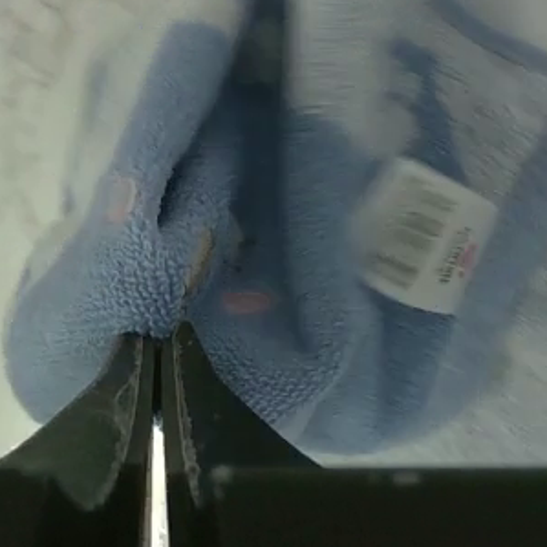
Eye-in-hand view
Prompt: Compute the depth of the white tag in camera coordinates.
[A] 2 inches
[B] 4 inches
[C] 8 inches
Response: C

